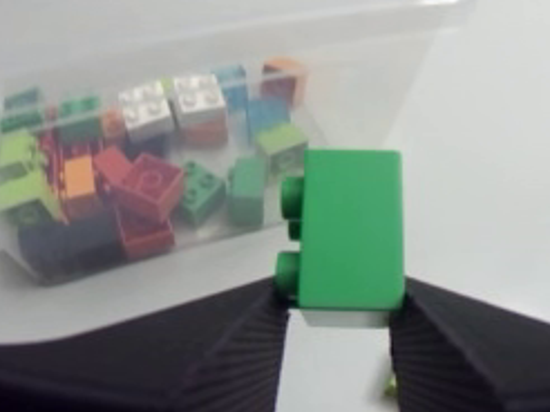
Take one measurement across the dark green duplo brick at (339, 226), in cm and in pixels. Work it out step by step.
True size: about 3.4 cm
Endpoints: (337, 313), (342, 152)
Size in pixels = sqrt((342 - 337)^2 + (313 - 152)^2) = 161 px
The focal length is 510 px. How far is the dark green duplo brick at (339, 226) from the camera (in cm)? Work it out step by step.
Distance from the camera = focal length * true size / size in pixels = 510 * 3.4 / 161 = 10.8 cm
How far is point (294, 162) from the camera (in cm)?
27.7
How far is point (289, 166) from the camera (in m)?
0.279
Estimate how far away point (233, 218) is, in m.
0.300
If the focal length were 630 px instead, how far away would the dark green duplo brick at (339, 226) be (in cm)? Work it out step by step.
Distance from the camera = focal length * true size / size in pixels = 630 * 3.4 / 161 = 13.3 cm
